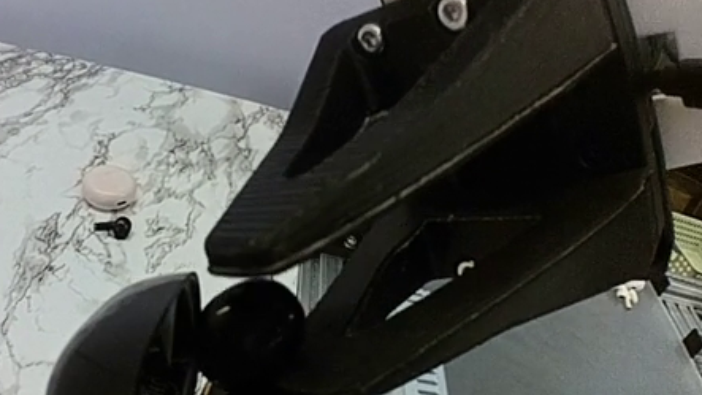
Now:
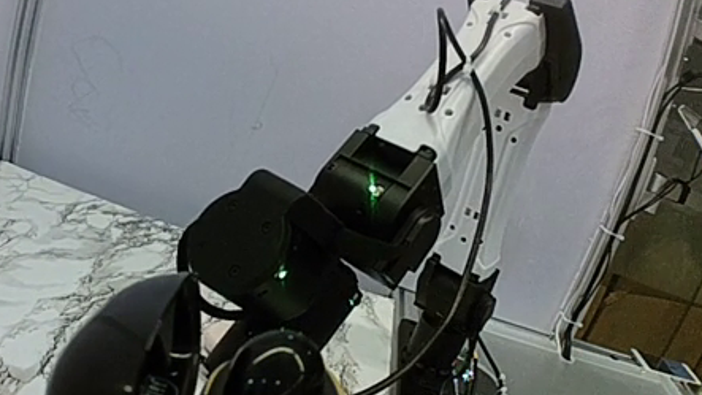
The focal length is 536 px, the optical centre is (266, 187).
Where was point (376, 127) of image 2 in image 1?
moved
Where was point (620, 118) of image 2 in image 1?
out of view
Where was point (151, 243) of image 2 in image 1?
[30, 80]
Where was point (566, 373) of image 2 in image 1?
hidden
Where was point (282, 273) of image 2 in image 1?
moved
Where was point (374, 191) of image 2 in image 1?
moved
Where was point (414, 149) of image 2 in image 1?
moved
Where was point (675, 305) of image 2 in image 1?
hidden
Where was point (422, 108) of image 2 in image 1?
moved
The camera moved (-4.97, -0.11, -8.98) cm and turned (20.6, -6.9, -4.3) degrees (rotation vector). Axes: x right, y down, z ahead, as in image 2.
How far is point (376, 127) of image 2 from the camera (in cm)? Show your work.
Same point in image 1: it moved, so can't triangulate
Depth by eye ≈ 35.9 cm
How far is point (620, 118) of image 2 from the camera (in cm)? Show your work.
Same point in image 1: out of view, so can't triangulate
Depth by eye ≈ 66.9 cm
